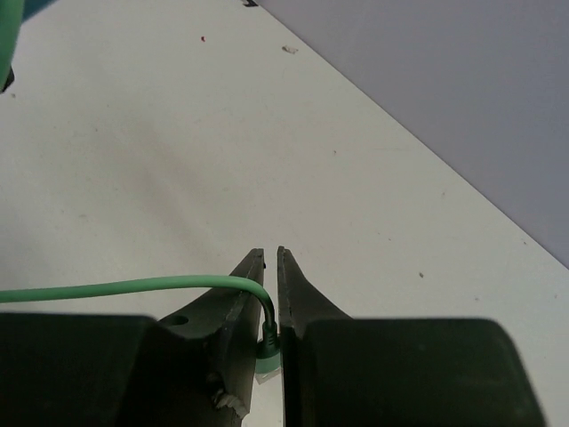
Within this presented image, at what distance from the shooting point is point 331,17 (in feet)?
2.022

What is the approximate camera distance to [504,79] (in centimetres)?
46.3

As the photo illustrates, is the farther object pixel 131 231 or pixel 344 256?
pixel 344 256

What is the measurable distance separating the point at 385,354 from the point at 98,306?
323 millimetres

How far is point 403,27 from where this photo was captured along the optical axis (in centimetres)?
53.2

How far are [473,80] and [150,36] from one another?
0.499 m

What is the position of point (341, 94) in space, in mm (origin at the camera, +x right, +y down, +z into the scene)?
(99, -215, 601)

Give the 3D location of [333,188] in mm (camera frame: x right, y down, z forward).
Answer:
(65, -40, 461)

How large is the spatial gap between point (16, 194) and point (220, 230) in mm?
201

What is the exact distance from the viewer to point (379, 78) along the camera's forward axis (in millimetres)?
597

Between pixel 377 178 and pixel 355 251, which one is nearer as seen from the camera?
pixel 355 251

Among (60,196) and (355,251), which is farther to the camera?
(355,251)

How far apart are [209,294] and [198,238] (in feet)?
0.907

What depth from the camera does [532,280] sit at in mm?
459

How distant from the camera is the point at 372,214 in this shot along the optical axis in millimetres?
450

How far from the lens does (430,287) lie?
1.332 feet

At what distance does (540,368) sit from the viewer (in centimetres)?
38.0
